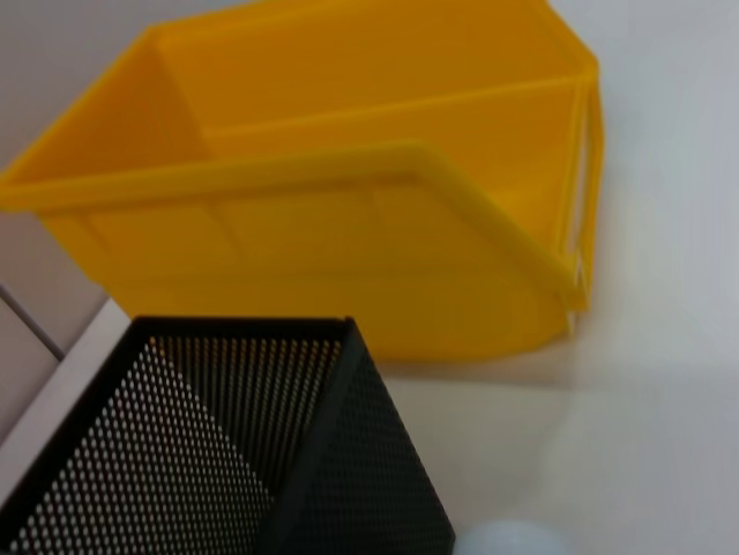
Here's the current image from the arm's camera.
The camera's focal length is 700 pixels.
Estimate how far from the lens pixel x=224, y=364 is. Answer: 20cm
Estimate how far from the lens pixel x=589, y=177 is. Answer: 30cm
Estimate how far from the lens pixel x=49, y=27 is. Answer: 38cm
